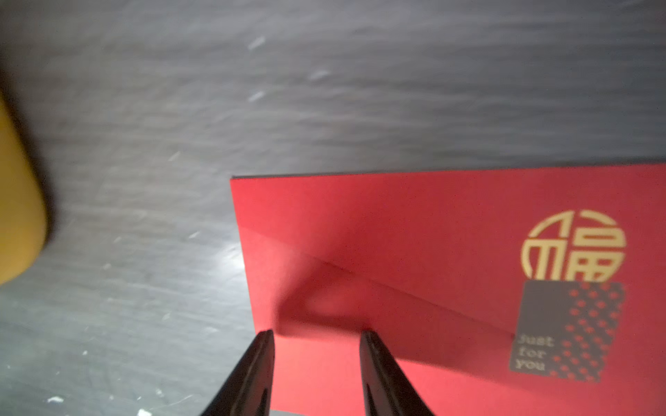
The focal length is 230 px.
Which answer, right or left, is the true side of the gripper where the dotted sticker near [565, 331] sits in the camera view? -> Right
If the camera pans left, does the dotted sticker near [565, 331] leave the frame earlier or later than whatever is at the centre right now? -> Earlier
